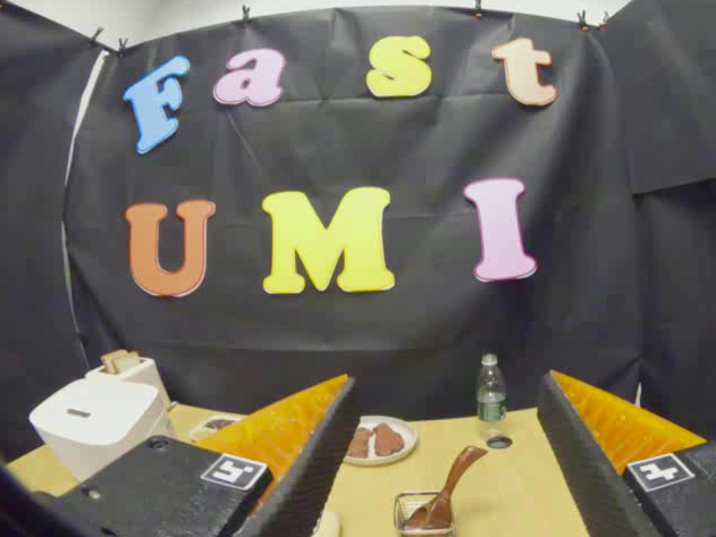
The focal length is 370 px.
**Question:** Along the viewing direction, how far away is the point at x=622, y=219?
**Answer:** 32.7 inches.

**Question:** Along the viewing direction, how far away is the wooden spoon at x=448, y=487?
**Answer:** 15.6 inches.

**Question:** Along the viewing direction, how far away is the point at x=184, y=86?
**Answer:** 36.9 inches.

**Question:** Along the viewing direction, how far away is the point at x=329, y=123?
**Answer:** 37.2 inches.

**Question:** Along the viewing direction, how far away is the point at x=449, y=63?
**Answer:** 35.8 inches.

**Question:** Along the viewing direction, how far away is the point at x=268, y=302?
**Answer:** 38.1 inches.

